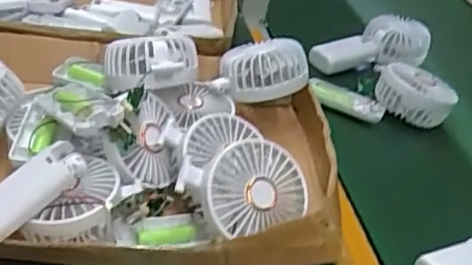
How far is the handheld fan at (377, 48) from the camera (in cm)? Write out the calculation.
Opposite edges: (310, 49), (431, 37)
True span ≈ 15.9 cm
Apparent span = √((431 - 310)² + (49 - 37)²) = 122 px
Focal length ≈ 600 px
Depth = focal length · true span / apparent span = 600 · 15.9 / 122 = 78.2 cm
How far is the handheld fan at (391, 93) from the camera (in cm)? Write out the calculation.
Opposite edges: (310, 85), (458, 99)
True span ≈ 17.4 cm
Apparent span = √((458 - 310)² + (99 - 85)²) = 149 px
Depth = focal length · true span / apparent span = 600 · 17.4 / 149 = 70.1 cm
